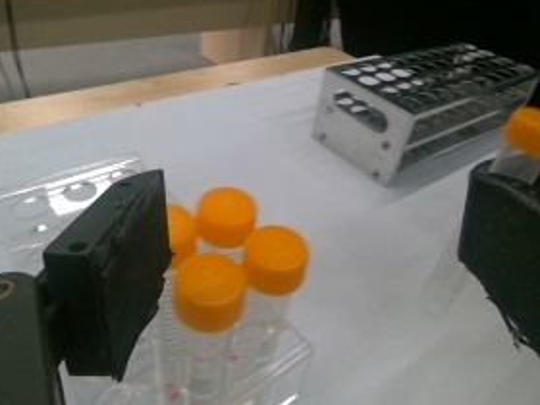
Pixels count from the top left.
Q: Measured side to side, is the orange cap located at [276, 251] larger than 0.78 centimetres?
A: yes
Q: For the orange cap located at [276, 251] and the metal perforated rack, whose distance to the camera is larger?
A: The metal perforated rack, it's more distant.
